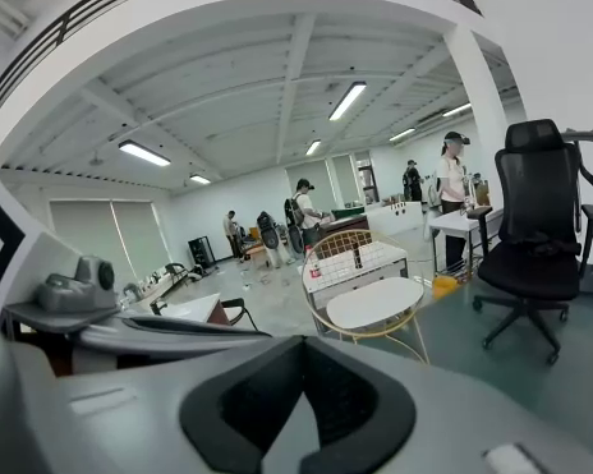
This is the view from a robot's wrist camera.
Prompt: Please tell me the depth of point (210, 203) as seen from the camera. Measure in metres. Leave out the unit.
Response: 5.230

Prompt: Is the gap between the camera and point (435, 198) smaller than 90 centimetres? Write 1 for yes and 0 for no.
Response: 0

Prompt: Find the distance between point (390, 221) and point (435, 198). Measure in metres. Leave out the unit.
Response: 2.103

